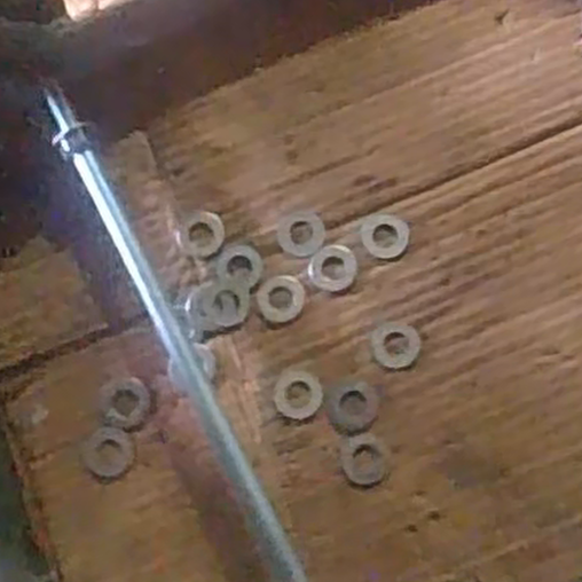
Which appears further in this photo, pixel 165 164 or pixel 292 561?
pixel 165 164

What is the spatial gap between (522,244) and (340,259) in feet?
0.317

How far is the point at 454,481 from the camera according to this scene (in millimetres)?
450

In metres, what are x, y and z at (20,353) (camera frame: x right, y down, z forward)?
(-0.141, 0.033, 0.497)

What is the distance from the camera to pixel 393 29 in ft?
1.667

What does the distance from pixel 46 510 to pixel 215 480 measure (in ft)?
0.289

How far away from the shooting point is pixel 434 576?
442 millimetres

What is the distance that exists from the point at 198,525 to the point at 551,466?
17.7cm

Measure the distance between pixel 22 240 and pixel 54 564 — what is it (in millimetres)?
169

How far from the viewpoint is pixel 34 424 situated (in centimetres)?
48.5

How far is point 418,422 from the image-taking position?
1.506ft

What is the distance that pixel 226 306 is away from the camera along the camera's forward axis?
1.578 ft

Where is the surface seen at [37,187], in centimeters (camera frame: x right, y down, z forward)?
(-13.5, -5.6, 50.3)

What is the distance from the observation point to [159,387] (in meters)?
0.481

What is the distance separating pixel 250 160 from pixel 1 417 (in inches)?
7.32

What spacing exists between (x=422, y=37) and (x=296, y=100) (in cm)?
7.9

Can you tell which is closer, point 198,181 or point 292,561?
point 292,561

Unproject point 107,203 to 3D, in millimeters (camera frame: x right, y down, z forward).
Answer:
(-95, -46, 487)

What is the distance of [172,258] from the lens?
493 mm

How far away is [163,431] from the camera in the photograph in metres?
0.475
